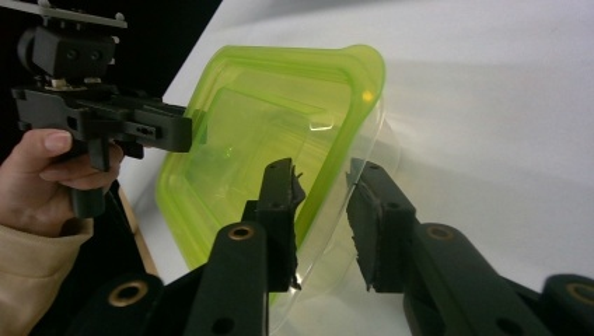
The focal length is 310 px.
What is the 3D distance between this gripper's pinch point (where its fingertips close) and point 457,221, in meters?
0.06

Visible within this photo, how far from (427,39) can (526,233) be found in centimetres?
11.0

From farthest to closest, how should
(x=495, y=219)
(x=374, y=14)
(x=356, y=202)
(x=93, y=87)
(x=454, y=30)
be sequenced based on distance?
(x=93, y=87)
(x=374, y=14)
(x=454, y=30)
(x=495, y=219)
(x=356, y=202)

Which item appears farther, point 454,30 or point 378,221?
point 454,30

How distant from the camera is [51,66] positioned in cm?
22.9

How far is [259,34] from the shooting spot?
315 millimetres

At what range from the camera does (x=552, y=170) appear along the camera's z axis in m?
0.10

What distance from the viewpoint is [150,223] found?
31.1 cm

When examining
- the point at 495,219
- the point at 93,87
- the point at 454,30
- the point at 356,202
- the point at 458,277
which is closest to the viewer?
the point at 458,277

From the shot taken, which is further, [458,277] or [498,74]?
[498,74]

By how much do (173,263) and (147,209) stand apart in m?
0.10

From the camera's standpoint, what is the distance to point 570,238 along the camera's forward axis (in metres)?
0.09

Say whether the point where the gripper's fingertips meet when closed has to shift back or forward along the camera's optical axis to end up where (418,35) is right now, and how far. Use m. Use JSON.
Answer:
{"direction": "forward", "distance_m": 0.057}

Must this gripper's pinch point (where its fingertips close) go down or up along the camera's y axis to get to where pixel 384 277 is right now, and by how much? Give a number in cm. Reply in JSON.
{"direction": "down", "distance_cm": 2.1}

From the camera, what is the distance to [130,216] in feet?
1.18

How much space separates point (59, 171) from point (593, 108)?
0.32m

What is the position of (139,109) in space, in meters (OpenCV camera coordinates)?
(-0.118, -0.043, 0.228)

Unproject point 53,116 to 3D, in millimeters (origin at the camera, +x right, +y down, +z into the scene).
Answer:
(-173, -36, 215)

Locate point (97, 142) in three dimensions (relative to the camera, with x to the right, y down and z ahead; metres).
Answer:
(-0.143, -0.018, 0.218)

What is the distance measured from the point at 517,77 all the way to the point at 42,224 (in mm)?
370

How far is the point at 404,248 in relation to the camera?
0.236 ft

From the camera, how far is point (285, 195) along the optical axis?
0.255ft

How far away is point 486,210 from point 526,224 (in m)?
0.01

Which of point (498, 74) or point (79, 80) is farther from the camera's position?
point (79, 80)

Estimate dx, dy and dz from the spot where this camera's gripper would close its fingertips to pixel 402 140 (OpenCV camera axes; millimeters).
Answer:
(43, -20, 37)

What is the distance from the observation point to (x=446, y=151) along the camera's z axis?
0.13 metres
